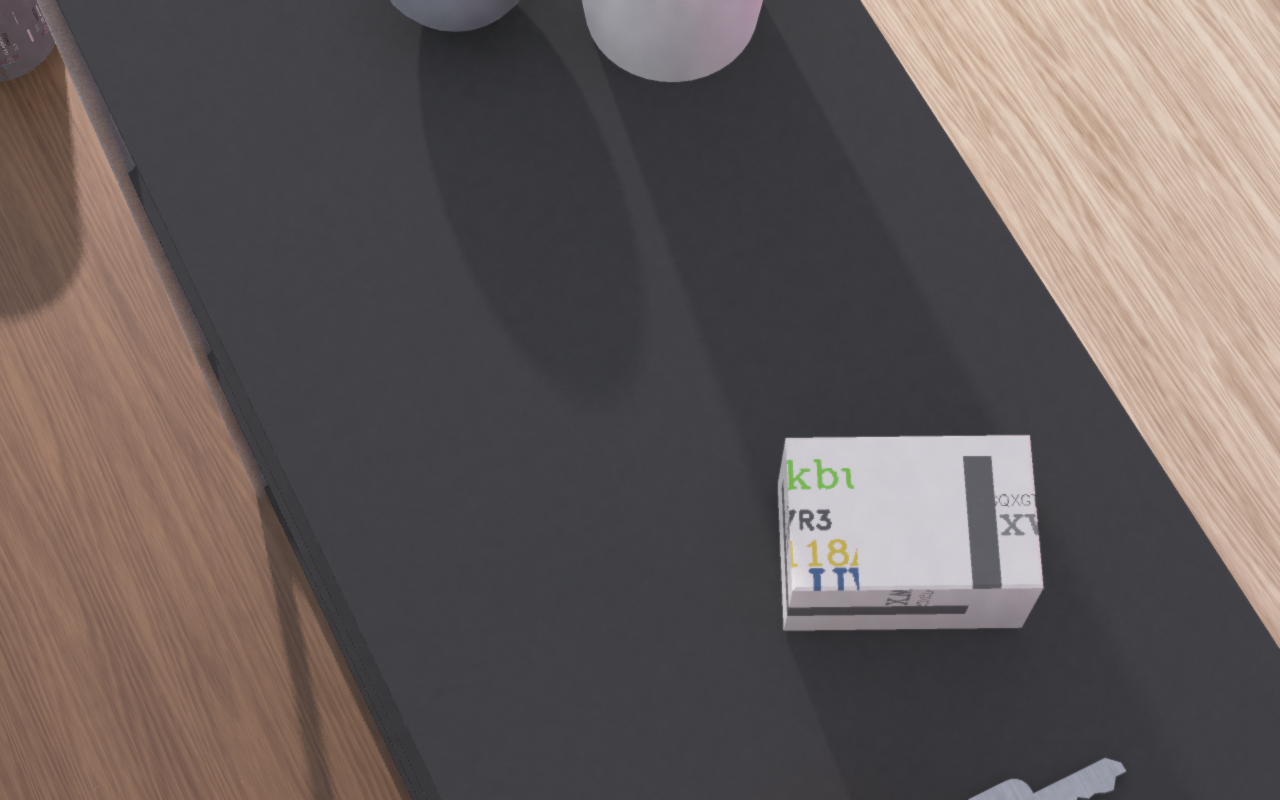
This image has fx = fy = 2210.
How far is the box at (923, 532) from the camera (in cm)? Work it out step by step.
Real span ≈ 6.3 cm
Edges: (780, 534), (1037, 531)
Span in pixels = √((1037 - 780)² + (534 - 531)²) = 257 px
Distance from the camera = focal length × real span / span in pixels = 2210 × 6.3 / 257 = 54.2 cm
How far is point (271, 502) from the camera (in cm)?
109.2
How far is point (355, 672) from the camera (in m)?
1.058
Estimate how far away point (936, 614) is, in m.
0.554
